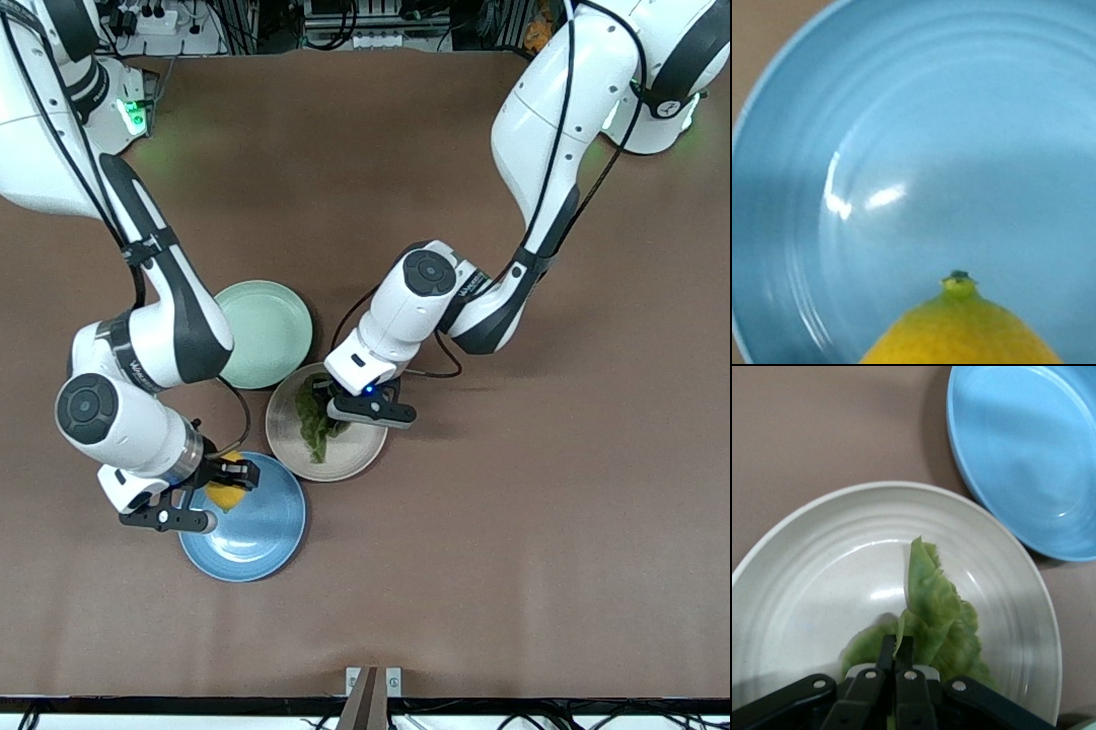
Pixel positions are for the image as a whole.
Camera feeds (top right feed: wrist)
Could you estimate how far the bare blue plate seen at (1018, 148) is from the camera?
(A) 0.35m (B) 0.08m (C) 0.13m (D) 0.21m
(D) 0.21m
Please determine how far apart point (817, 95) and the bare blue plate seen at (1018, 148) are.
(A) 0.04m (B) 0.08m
(B) 0.08m
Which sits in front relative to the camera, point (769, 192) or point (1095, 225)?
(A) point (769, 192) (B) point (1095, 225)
(B) point (1095, 225)
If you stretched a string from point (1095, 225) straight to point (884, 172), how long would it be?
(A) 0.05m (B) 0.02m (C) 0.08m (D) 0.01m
(C) 0.08m
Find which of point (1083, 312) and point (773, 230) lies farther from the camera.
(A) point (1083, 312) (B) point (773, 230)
(B) point (773, 230)
